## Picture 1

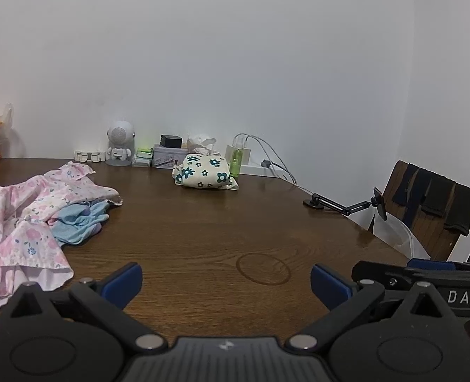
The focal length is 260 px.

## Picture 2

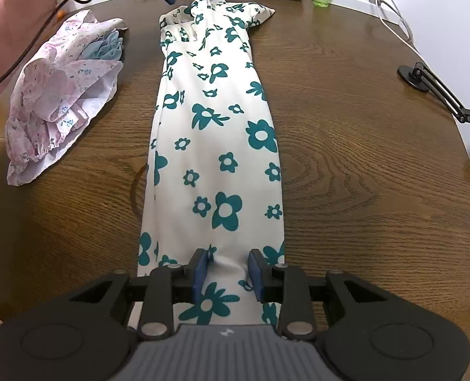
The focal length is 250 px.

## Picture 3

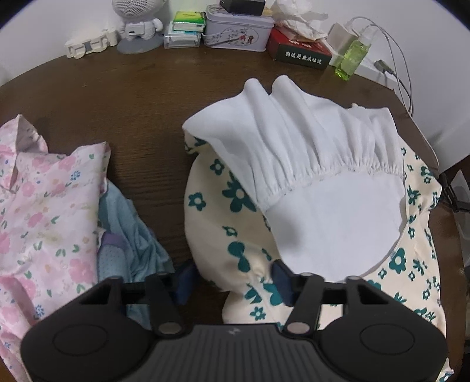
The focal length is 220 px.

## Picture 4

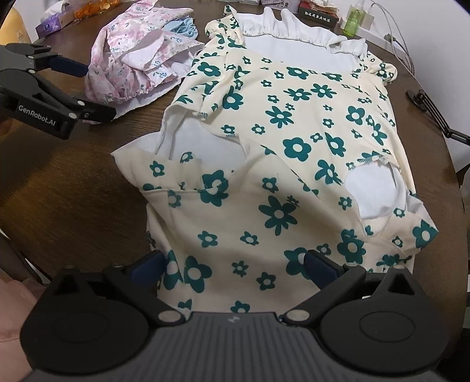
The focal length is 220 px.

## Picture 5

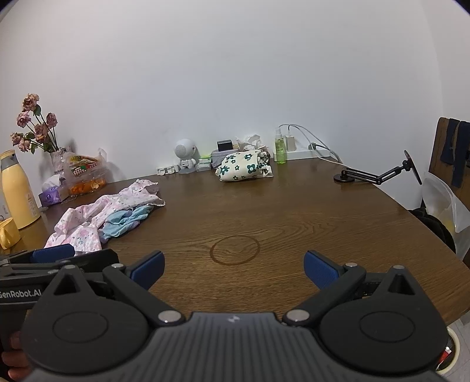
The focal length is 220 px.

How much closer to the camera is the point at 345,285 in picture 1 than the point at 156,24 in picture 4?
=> 17.2 cm
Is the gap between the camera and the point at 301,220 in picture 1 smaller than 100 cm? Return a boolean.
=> True
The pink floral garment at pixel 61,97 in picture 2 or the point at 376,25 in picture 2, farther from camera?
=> The point at 376,25 in picture 2
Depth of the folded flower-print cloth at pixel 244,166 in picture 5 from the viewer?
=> 62.1 cm
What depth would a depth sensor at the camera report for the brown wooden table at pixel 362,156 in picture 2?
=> 23.0 cm
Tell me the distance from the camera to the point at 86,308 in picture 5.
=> 5.1 cm
